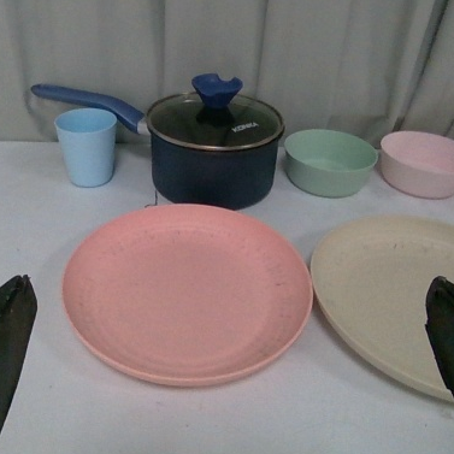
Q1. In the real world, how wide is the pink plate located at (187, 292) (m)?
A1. 0.219m

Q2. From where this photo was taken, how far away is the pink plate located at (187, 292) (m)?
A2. 0.459m

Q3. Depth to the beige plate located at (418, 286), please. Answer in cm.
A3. 46.3cm

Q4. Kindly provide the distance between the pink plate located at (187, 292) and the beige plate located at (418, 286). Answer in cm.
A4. 22.4cm

